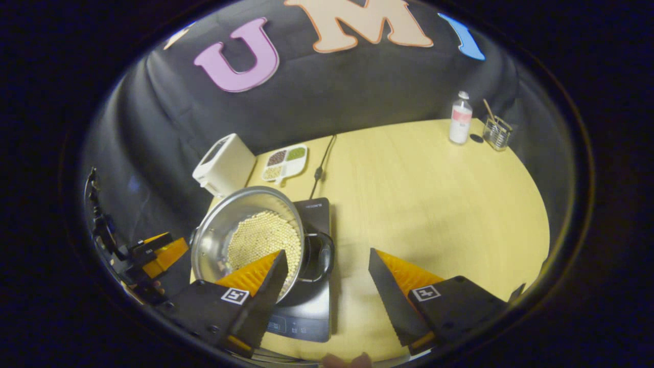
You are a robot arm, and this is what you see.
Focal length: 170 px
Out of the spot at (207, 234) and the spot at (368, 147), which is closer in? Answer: The spot at (207, 234).
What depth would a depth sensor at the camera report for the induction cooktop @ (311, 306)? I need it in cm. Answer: About 19 centimeters.
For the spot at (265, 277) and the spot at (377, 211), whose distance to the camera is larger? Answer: The spot at (377, 211).
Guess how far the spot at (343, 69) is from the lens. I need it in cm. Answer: About 35 centimeters.
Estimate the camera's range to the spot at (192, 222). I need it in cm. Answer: About 56 centimeters.
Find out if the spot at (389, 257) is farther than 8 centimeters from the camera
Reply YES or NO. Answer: YES.
